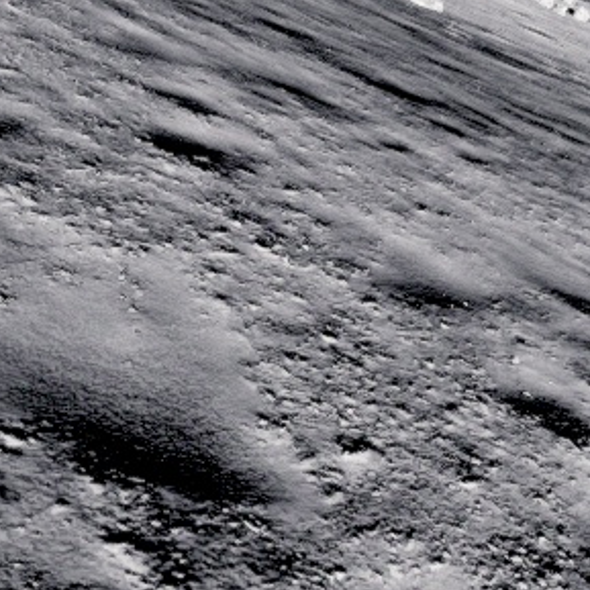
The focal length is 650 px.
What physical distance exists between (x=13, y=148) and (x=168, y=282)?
150 cm

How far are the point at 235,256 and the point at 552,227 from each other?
412cm

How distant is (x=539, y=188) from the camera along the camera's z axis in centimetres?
782

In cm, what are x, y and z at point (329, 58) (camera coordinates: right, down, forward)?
(55, -346, 962)

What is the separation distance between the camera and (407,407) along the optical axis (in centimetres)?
334

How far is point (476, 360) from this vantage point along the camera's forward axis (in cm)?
395

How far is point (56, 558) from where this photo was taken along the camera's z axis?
2114 mm

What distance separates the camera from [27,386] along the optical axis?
8.73 ft

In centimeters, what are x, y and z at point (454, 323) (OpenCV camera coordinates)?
(107, 19, 424)

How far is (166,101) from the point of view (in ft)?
19.1

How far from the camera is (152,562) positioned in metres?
2.20

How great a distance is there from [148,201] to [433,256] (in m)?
2.18

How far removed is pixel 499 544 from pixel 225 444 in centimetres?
126

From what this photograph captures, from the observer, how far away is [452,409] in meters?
3.45

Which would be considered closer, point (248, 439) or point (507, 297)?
point (248, 439)

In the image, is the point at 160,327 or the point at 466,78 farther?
the point at 466,78

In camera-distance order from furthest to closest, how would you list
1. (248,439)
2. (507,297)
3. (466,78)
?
(466,78), (507,297), (248,439)

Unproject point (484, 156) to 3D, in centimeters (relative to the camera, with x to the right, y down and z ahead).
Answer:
(244, -177, 818)

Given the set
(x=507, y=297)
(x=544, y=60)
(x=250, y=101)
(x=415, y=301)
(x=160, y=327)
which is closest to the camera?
(x=160, y=327)

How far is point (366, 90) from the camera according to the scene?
28.8 feet

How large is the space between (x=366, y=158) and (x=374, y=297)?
104 inches

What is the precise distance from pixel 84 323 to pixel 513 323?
291cm
